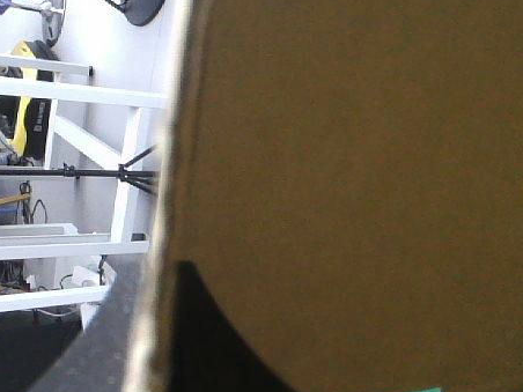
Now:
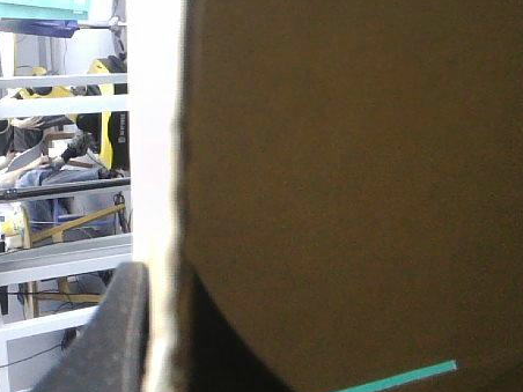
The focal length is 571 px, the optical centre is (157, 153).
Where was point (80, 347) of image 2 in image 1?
on the gripper
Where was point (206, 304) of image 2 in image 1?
on the gripper
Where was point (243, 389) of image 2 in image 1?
on the gripper
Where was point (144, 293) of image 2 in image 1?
moved
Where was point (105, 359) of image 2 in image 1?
on the gripper
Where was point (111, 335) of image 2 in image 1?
on the gripper
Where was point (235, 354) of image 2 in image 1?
on the gripper
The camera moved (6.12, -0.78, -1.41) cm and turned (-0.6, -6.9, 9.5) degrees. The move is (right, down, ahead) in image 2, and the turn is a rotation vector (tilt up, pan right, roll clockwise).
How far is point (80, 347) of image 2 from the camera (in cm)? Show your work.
Match in image 1: it moves with the camera, so can't triangulate
Depth by eye: about 8.3 cm
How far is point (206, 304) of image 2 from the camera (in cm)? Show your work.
Match in image 1: it moves with the camera, so can't triangulate
Depth by eye: about 9.6 cm
